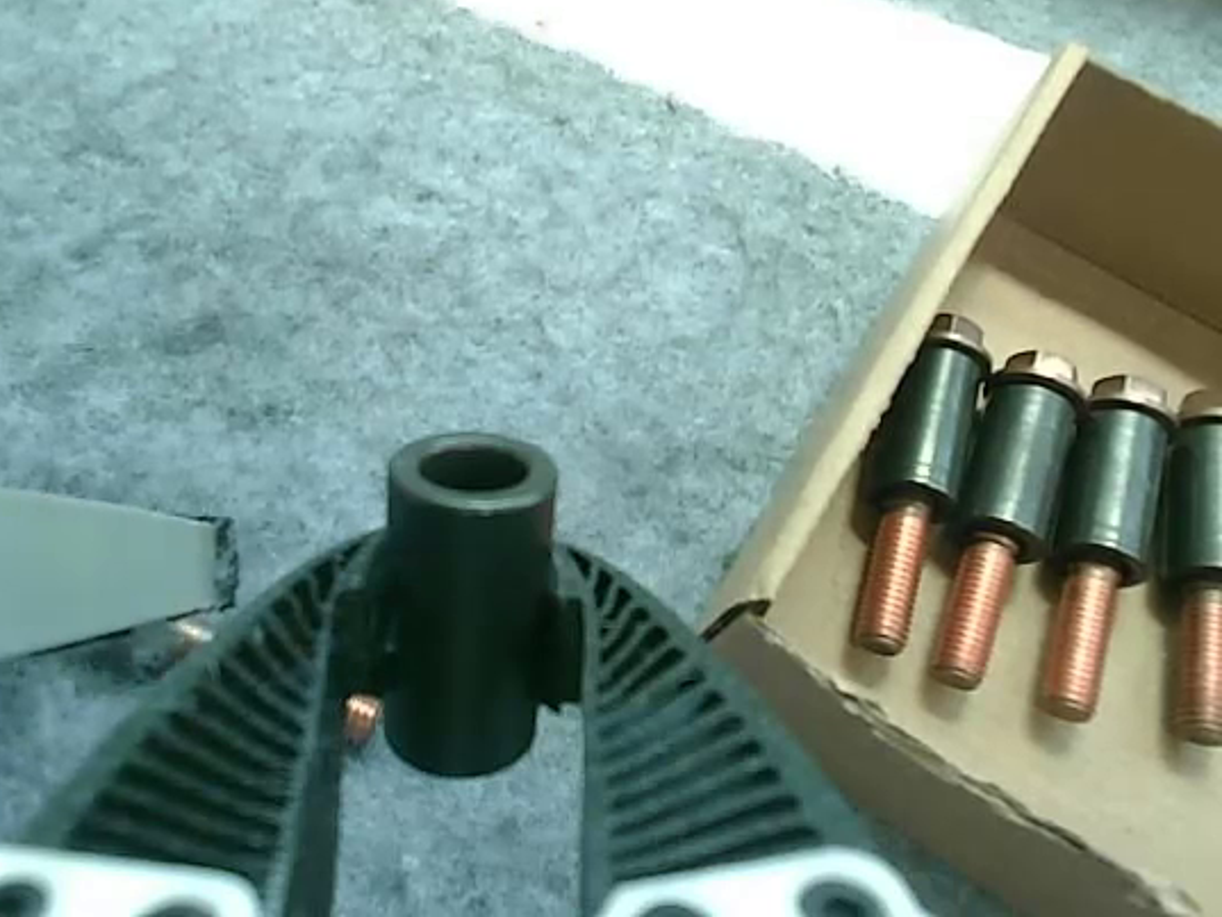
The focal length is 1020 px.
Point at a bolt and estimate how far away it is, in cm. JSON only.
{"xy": [920, 444], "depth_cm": 20.9}
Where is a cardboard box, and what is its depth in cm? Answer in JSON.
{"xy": [1082, 246], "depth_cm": 25.5}
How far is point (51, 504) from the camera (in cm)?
12.6
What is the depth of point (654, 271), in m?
0.242
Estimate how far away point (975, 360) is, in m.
0.219
